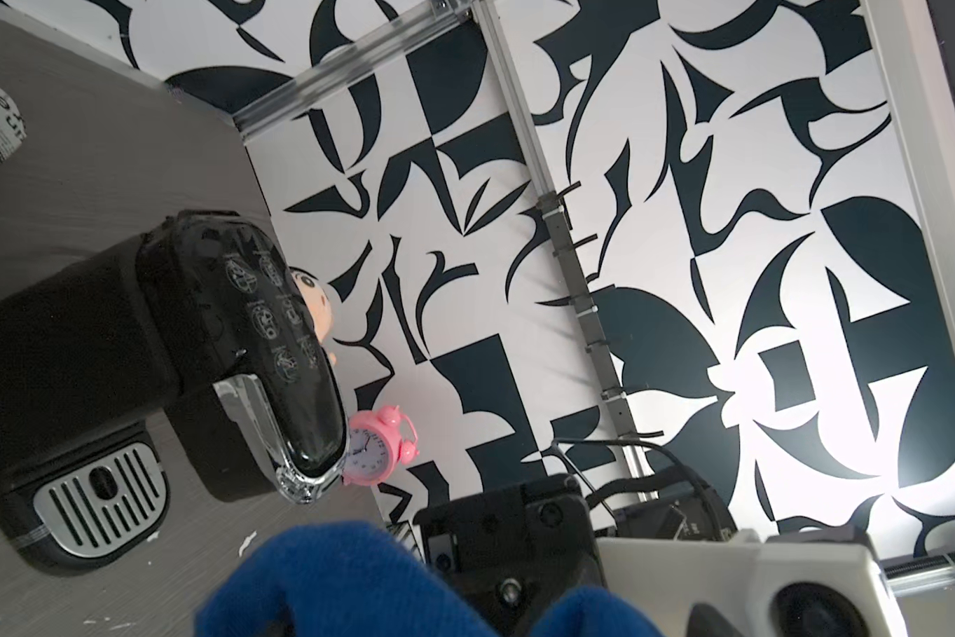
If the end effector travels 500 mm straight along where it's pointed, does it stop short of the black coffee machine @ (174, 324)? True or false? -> False
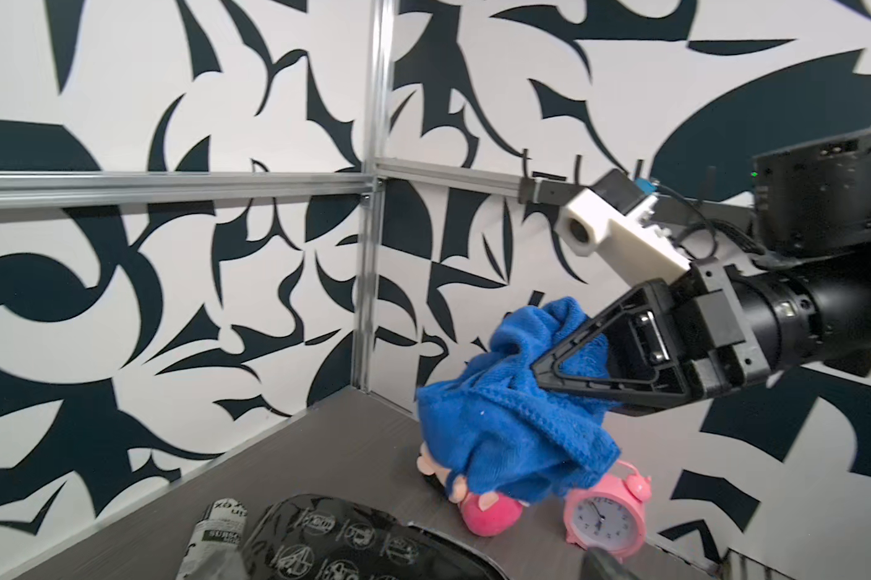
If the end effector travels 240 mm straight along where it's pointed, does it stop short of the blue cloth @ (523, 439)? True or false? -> False
